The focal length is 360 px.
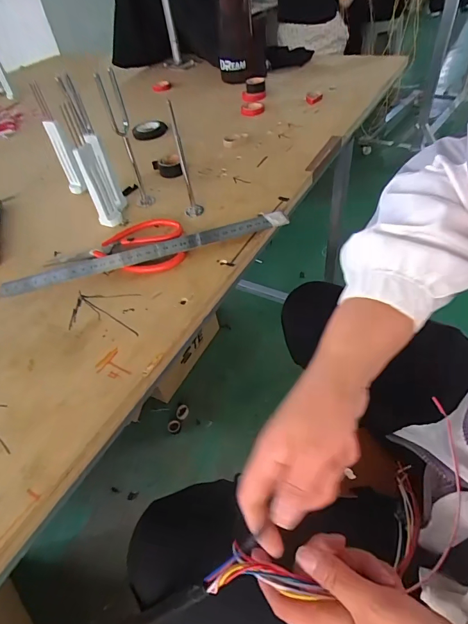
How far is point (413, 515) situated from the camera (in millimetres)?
337

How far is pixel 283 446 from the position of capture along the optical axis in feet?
0.79

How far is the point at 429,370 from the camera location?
50.0 cm

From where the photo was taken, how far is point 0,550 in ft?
0.75

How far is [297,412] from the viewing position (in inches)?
9.25

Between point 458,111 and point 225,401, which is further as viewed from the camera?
point 458,111

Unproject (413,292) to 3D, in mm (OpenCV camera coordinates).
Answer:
(135, -15, 269)

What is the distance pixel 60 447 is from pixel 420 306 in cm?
29.2

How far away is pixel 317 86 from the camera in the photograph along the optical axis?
2.286 ft

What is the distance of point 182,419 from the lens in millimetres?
1064

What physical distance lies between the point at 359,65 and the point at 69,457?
2.925 feet

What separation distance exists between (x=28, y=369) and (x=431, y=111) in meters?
2.61

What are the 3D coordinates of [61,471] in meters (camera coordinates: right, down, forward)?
(-0.125, 0.115, 0.259)

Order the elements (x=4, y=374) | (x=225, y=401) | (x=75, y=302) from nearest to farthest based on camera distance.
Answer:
(x=4, y=374) < (x=75, y=302) < (x=225, y=401)

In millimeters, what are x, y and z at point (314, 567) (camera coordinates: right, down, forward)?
(57, 180, 253)

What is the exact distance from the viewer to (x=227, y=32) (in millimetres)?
757

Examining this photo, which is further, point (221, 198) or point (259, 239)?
point (221, 198)

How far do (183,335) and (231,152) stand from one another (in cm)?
35.7

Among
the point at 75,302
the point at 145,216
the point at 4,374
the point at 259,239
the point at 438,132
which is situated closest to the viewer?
the point at 4,374

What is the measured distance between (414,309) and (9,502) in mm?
319

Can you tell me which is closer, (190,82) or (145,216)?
(145,216)

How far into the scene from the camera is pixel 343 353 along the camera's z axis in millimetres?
249

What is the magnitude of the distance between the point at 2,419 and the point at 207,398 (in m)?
0.82
